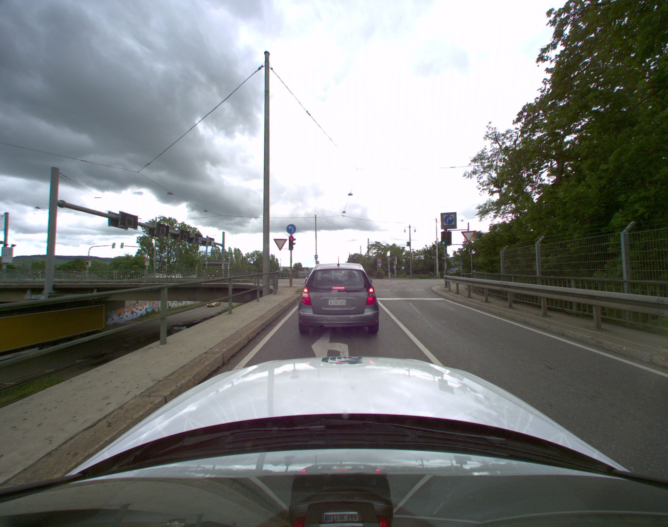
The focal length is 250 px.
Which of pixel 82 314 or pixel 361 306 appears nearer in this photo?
pixel 361 306

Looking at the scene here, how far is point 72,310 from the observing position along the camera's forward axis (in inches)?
1024

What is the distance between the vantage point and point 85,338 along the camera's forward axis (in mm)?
27278

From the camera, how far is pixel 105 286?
16823mm

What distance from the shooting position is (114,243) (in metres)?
45.1

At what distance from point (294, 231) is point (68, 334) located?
92.9 feet

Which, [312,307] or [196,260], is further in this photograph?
[196,260]

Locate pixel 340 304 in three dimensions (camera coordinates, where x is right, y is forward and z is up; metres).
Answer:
(0.03, 5.16, -0.87)

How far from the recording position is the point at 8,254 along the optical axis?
38.8 metres

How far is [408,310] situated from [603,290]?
4.53 m

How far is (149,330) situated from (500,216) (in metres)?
41.2

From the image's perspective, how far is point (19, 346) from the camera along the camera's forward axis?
70.5ft

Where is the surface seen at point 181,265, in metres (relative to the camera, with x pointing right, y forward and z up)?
(-49.41, 78.72, -1.10)

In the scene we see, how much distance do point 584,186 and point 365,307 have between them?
33.2ft

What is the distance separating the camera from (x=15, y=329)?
70.1 ft

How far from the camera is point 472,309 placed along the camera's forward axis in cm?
824

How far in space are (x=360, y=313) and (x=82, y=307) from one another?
35.9 meters

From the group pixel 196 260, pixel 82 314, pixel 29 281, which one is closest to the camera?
pixel 29 281

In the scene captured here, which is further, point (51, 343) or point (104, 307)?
point (104, 307)

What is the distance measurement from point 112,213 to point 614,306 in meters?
30.4

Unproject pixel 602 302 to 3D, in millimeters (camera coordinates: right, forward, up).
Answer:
(5266, 4984, -792)

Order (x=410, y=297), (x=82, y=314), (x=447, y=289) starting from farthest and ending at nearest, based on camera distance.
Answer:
(x=82, y=314) > (x=447, y=289) > (x=410, y=297)

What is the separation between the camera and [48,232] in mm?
16561
